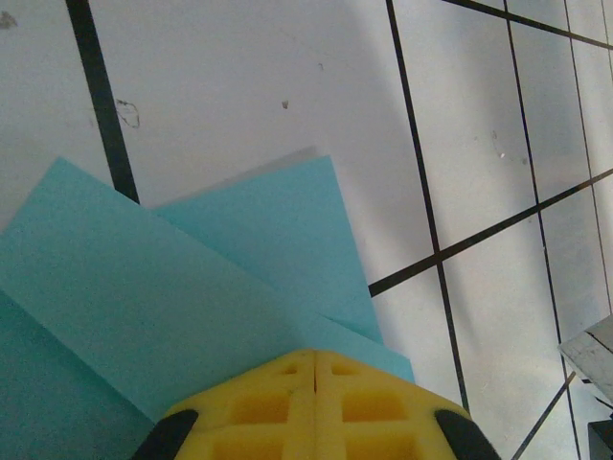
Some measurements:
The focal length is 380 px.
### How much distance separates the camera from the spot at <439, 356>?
Approximately 136 millimetres

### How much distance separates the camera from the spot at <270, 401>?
Approximately 72 millimetres

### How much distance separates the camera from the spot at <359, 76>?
Approximately 119 millimetres

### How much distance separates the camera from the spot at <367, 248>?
Approximately 116 millimetres

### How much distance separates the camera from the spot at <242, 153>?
Approximately 91 millimetres

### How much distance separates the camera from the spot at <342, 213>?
Approximately 108 millimetres

